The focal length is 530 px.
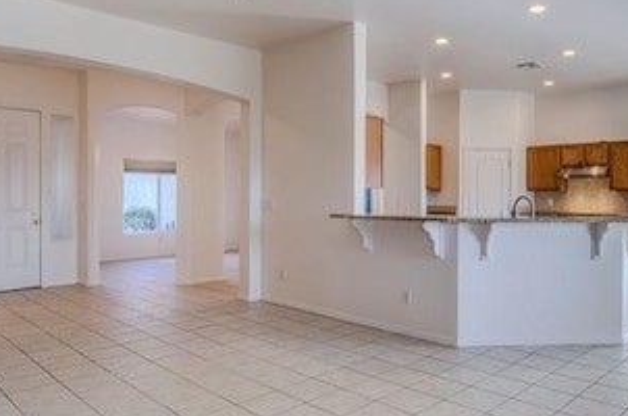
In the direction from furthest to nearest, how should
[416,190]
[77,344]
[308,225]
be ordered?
[416,190], [308,225], [77,344]

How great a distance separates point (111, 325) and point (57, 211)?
3235 millimetres

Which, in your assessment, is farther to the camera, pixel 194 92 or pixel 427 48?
pixel 194 92

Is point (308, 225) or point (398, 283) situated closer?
point (398, 283)

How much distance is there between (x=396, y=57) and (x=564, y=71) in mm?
2506

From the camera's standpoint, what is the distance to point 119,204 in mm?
11225

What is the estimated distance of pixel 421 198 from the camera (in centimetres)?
766

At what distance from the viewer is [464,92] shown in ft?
27.4

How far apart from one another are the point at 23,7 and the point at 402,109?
491 cm

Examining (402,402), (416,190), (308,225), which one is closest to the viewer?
(402,402)

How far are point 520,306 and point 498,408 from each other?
1.52 metres

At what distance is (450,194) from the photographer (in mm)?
8450

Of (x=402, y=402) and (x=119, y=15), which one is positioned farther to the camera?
(x=119, y=15)

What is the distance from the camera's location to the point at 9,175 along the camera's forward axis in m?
7.74

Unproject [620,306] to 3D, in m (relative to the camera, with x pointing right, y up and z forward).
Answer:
(2.67, -0.86, 4.31)

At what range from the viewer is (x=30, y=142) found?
7900mm

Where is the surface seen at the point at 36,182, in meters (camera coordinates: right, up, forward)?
(-3.70, 0.37, 7.97)

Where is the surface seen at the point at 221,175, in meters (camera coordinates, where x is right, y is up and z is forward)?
(-1.32, 0.50, 8.41)

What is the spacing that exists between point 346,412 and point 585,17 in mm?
4194

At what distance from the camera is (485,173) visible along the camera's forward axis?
8418mm

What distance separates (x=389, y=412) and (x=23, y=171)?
258 inches

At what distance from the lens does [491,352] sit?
14.1 ft

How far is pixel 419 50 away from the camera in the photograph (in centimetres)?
624
